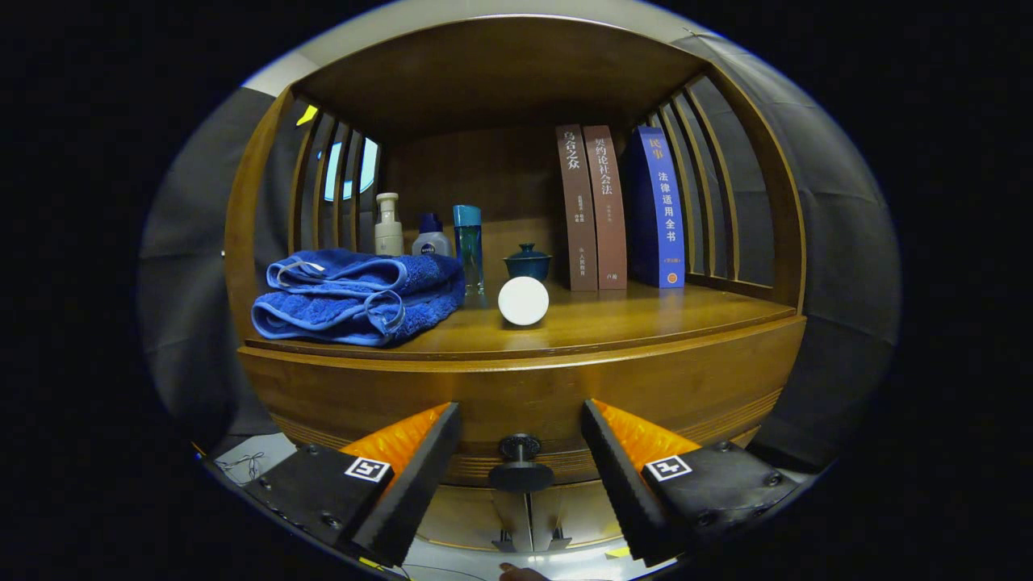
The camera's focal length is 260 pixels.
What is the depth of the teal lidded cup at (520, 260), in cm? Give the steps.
Physical size ≈ 6.4 cm
Endpoints: (504, 259), (549, 263)
Size in the image = √((549 − 504)² + (263 − 259)²) = 45 px
Depth = focal length × physical size ÷ size in the image = 260 × 6.4 ÷ 45 = 37.0 cm
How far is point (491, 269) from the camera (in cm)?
47.8
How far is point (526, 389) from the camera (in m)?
0.128
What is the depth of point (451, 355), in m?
0.142
